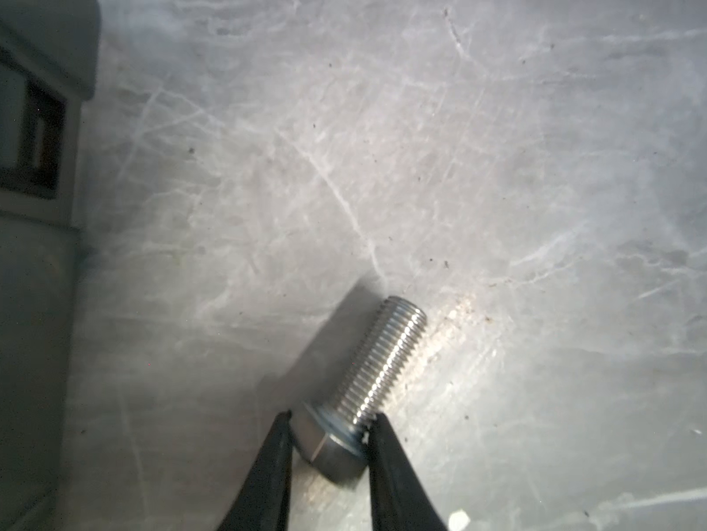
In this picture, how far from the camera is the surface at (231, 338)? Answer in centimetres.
about 10 cm
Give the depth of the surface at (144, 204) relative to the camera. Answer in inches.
about 4 in
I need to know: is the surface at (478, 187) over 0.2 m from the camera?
no
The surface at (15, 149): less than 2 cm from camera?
no
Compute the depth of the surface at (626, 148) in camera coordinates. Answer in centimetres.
about 13 cm
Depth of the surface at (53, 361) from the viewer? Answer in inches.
about 3 in
